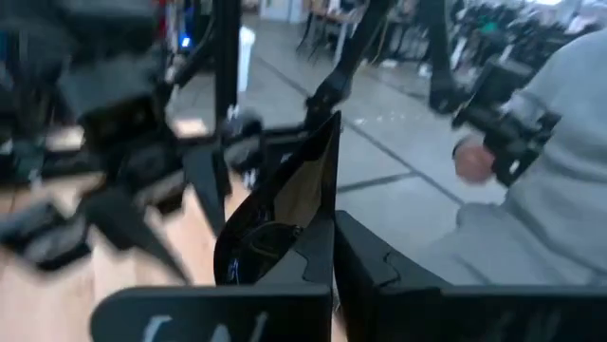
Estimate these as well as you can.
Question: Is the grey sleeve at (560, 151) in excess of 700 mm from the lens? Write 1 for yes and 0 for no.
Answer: 0

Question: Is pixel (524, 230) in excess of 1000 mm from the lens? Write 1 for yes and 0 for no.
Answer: 0

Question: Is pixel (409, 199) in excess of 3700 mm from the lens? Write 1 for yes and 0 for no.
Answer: 0

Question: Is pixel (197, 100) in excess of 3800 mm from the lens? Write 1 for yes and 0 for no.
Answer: 0

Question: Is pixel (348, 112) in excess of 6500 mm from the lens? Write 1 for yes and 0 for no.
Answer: 0

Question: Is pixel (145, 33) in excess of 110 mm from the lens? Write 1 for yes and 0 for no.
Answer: 1

